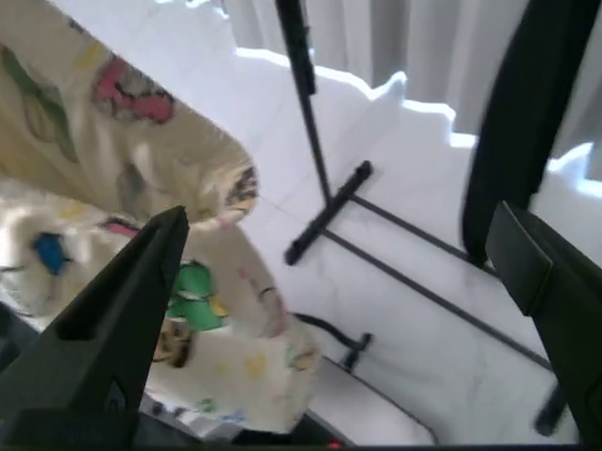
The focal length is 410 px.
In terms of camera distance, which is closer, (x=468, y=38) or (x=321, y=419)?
(x=321, y=419)

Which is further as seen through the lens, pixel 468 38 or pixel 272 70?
pixel 272 70

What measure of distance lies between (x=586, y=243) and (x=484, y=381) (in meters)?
0.466

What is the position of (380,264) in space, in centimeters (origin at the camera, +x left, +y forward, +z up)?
(-21.8, 109.8, -10.7)

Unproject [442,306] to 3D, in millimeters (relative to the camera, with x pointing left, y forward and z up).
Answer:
(-359, 1016, -205)

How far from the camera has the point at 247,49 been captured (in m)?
1.635

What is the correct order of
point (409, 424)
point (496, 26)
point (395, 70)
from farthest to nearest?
point (395, 70)
point (496, 26)
point (409, 424)

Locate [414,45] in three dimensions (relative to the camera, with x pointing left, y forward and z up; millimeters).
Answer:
(-327, 1146, 518)

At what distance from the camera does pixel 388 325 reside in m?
1.019

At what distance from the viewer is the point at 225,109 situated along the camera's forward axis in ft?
4.941

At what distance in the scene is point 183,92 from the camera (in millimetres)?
1599

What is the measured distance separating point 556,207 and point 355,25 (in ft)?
2.560

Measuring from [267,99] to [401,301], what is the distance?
88.6 centimetres

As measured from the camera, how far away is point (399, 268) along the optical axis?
1.087m

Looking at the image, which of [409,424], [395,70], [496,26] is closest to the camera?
[409,424]

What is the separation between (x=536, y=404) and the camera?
87.1 cm

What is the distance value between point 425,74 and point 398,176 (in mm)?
313

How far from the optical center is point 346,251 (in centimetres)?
113.8

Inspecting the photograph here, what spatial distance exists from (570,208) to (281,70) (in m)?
1.084

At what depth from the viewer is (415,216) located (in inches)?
45.39

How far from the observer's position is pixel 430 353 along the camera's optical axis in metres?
0.967

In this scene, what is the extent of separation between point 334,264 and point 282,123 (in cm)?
57.5
